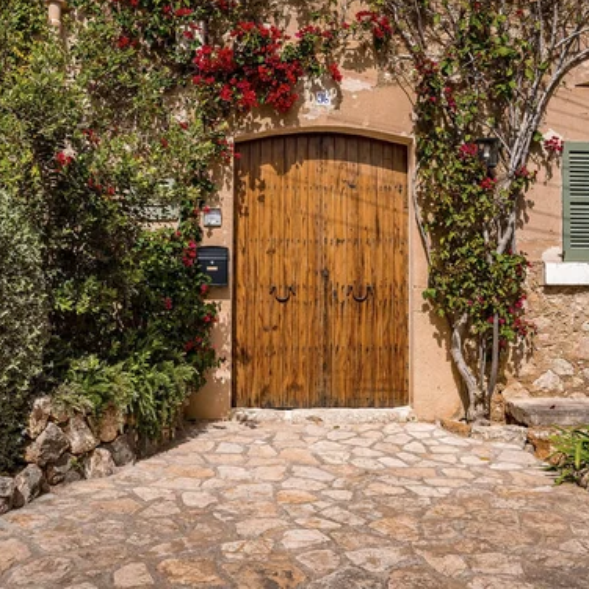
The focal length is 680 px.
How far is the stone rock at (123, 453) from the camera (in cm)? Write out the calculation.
Edges: (119, 436), (130, 463)
True span ≈ 20.0 cm
Span in pixels = √((130 - 119)² + (463 - 436)²) = 29 px
Depth = focal length · true span / span in pixels = 680 · 20.0 / 29 = 469.0 cm
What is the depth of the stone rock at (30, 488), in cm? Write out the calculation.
Edges: (28, 464), (28, 503)
True span ≈ 22.1 cm
Span in pixels = 503 - 464 = 39 px
Depth = focal length · true span / span in pixels = 680 · 22.1 / 39 = 385.3 cm
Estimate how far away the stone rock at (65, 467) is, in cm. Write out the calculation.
Edges: (44, 473), (80, 465)
True span ≈ 22.6 cm
Span in pixels = √((80 - 44)² + (473 - 465)²) = 37 px
Depth = focal length · true span / span in pixels = 680 · 22.6 / 37 = 415.4 cm
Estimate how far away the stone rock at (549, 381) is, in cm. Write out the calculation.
Edges: (532, 383), (563, 383)
True span ≈ 28.3 cm
Span in pixels = 563 - 532 = 31 px
Depth = focal length · true span / span in pixels = 680 · 28.3 / 31 = 620.8 cm
